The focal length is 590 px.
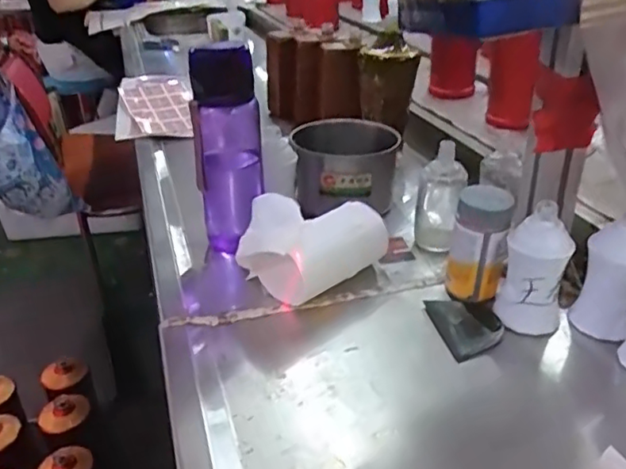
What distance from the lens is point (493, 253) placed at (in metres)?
0.56

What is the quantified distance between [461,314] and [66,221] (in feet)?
5.56

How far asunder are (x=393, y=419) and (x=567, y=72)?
1.111ft

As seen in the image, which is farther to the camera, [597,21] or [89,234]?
[89,234]

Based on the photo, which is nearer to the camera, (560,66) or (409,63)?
(560,66)

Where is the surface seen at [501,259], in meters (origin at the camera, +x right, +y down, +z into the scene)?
(0.180, 0.024, 0.566)

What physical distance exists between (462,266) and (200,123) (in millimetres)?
304

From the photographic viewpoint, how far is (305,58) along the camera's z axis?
3.501 ft

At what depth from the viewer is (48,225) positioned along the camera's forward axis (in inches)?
78.54

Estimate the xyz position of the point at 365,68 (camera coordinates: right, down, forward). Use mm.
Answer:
(81, -257, 913)

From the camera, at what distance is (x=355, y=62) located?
3.118 feet

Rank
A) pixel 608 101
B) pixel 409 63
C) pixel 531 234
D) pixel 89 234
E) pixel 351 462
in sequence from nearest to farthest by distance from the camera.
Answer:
pixel 351 462 → pixel 608 101 → pixel 531 234 → pixel 409 63 → pixel 89 234

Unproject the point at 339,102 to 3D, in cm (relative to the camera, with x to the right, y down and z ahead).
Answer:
(4.6, -23.2, 103.7)

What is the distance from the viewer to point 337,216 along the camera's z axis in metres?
0.63

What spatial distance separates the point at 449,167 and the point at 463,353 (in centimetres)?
21.3

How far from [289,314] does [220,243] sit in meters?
0.15

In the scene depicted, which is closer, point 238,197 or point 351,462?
point 351,462

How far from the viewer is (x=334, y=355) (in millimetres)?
529

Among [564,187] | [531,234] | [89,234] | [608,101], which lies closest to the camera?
[608,101]

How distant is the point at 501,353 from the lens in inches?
21.29

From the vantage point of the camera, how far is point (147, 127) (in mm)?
992

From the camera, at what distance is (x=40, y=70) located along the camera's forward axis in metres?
2.21

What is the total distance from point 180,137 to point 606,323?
0.75 m
